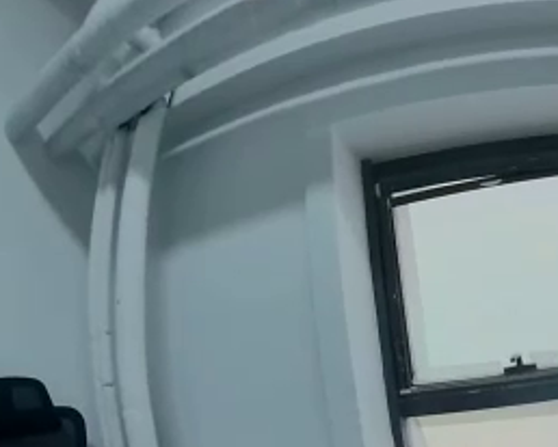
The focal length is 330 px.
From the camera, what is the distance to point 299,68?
117.0 centimetres

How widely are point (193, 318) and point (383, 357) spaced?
0.65m

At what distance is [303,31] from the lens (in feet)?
3.56

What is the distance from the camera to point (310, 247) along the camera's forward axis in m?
0.95

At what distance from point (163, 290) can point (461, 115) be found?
1.17 m

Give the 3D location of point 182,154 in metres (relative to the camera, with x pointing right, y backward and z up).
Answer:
(-0.384, -1.447, 0.273)

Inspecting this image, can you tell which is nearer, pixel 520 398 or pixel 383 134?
pixel 520 398

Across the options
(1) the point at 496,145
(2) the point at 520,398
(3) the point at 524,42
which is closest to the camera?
(2) the point at 520,398

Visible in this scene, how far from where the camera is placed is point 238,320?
40.67 inches

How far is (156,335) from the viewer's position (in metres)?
1.23

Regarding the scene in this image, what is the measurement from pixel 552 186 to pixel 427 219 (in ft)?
1.59

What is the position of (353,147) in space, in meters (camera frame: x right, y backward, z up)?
(0.243, -1.175, 0.270)

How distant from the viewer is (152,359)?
3.989ft

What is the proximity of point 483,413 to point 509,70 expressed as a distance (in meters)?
1.12

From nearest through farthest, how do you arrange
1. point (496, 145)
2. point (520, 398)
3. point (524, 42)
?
point (520, 398) → point (524, 42) → point (496, 145)

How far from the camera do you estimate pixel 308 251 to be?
0.96 m

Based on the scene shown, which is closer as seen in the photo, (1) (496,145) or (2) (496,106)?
(2) (496,106)

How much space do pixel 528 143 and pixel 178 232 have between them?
1297 millimetres

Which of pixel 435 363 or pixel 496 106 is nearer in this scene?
pixel 496 106

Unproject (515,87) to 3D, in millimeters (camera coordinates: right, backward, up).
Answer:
(613, -781, 442)

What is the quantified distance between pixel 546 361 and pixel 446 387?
365 mm

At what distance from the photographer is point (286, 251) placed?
1.01m

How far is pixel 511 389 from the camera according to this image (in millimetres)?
737
